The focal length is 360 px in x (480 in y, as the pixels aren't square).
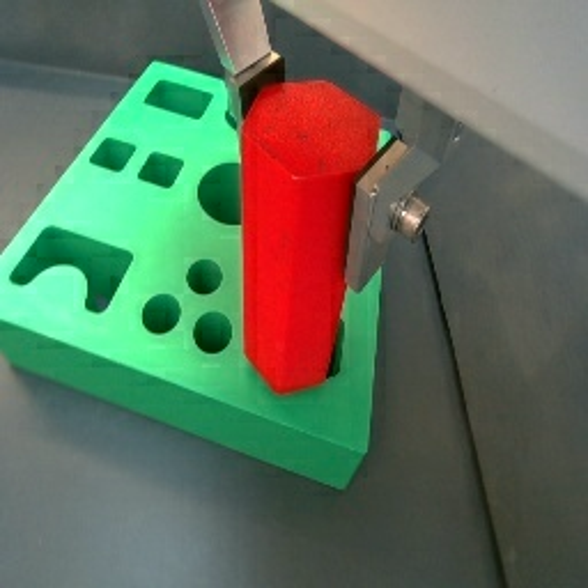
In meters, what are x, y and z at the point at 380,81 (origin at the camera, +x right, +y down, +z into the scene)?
(0.104, -0.178, 0.399)

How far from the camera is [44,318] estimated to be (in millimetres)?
195

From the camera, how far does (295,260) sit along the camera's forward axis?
5.22 inches

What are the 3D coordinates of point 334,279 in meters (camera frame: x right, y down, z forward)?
(0.019, -0.004, 0.143)

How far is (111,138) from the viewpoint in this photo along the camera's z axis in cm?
27.4

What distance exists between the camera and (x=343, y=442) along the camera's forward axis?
0.596 feet

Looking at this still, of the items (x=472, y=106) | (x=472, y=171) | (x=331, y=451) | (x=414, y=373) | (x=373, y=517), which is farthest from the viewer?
(x=472, y=171)

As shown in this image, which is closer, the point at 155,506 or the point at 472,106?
the point at 472,106

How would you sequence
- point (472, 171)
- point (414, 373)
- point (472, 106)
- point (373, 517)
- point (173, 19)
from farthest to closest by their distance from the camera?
point (173, 19) → point (472, 171) → point (414, 373) → point (373, 517) → point (472, 106)

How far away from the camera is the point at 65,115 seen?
362 mm

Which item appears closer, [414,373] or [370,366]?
[370,366]

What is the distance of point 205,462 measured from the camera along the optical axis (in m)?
0.22

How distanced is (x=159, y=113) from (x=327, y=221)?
8.89 inches

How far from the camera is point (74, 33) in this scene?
1.251 ft

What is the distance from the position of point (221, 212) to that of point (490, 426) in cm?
22.9

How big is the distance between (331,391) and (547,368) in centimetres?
13.9

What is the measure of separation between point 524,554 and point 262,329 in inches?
6.86

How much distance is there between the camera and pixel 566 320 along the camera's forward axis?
0.725 ft

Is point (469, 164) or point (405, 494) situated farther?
point (469, 164)

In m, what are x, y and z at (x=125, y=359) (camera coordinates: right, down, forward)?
(-0.086, 0.026, 0.189)

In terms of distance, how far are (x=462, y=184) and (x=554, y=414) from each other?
0.542 ft

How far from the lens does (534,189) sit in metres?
0.27

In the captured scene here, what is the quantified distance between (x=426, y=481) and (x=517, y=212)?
0.545 feet
